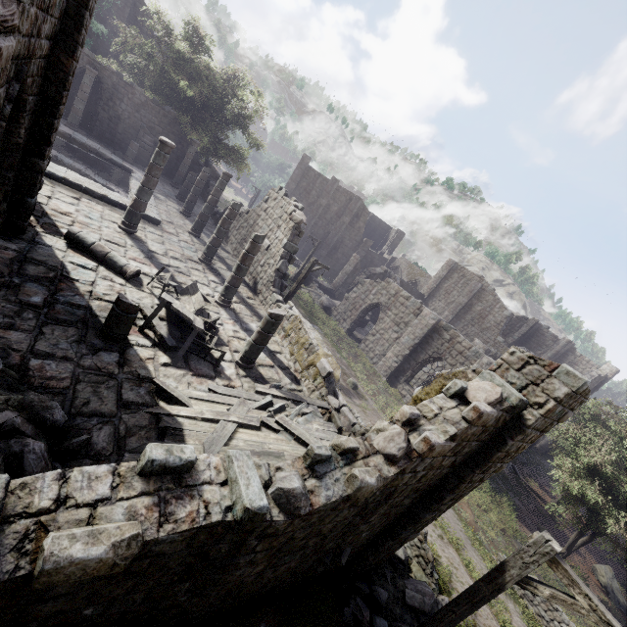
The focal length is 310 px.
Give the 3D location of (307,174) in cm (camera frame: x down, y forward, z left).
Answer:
(-1984, 4488, 91)

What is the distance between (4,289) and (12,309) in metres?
0.68

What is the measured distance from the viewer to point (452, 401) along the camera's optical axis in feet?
19.0

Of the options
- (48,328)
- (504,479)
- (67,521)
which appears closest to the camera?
(67,521)

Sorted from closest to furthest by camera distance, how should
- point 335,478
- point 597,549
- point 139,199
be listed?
point 335,478 < point 139,199 < point 597,549

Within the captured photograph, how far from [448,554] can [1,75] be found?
53.4 feet

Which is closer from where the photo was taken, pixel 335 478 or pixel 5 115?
pixel 335 478

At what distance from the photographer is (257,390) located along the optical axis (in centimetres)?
890

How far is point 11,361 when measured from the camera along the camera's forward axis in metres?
5.73

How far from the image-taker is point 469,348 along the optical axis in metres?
19.5

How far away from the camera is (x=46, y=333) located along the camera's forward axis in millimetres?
6664

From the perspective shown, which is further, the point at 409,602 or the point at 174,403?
the point at 409,602

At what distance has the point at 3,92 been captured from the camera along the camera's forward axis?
499 cm

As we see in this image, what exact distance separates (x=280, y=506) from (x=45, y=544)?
2497 mm

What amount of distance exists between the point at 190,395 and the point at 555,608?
14.4 meters

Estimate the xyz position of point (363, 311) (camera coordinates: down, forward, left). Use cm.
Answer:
(-21, 2627, -423)

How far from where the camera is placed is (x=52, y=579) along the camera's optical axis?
8.63ft

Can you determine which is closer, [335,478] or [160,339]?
[335,478]

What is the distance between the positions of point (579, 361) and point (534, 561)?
4433cm

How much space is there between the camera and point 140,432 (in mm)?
6141

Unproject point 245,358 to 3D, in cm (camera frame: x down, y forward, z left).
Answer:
(142, 998, 217)

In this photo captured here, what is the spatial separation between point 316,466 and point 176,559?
209 cm

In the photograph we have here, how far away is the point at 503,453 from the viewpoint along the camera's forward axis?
21.2ft
